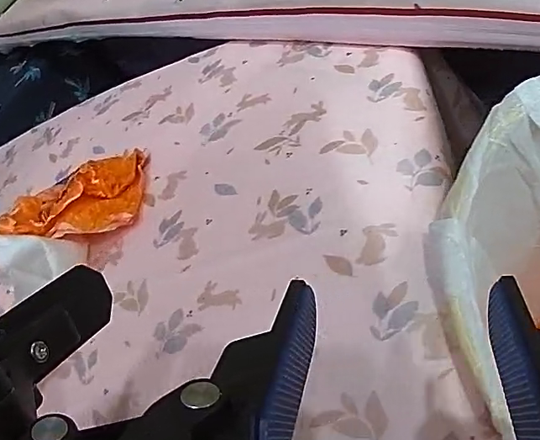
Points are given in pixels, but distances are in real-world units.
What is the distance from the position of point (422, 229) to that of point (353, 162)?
63 millimetres

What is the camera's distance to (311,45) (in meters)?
0.38

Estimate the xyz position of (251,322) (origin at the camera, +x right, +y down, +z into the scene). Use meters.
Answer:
(-0.010, 0.051, 0.260)

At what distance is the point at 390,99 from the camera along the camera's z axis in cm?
30.6

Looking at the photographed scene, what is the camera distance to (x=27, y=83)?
2.433 feet

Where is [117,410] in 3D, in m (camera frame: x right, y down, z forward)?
(-0.089, 0.105, 0.269)

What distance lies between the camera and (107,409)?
27.2 cm

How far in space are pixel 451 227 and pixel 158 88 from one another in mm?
311

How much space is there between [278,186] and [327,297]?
0.09 metres

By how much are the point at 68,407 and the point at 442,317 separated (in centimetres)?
22.4

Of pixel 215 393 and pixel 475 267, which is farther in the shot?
pixel 475 267

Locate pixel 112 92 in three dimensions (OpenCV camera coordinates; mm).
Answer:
(-157, -117, 481)

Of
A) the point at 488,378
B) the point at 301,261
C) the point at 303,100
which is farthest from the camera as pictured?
the point at 303,100

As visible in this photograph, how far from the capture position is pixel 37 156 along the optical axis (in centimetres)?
48.1

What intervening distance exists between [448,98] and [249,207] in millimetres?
150

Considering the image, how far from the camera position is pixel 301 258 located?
268mm

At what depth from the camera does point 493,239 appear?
24.0 centimetres

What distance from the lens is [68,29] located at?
23.88 inches

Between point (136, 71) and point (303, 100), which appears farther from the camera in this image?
point (136, 71)

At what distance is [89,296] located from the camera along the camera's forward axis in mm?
143

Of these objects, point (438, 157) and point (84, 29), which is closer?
point (438, 157)

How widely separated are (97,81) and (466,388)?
0.81 meters

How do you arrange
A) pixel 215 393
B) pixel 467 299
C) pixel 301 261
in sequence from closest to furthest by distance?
1. pixel 215 393
2. pixel 467 299
3. pixel 301 261
